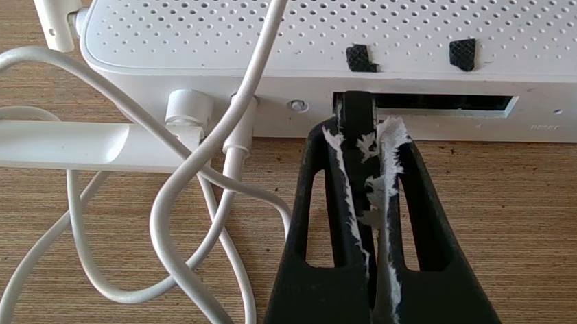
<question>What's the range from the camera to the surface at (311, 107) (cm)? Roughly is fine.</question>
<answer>I'd estimate 14 centimeters.</answer>
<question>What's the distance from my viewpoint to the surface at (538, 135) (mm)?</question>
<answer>144 millimeters.</answer>
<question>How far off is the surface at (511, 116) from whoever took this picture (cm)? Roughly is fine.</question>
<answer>Maybe 14 centimeters.</answer>
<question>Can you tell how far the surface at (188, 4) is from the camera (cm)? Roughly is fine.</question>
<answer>The camera is 14 centimeters from the surface at (188, 4).</answer>
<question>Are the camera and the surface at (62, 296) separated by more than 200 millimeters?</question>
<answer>No</answer>
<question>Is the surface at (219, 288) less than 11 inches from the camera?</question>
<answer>Yes</answer>
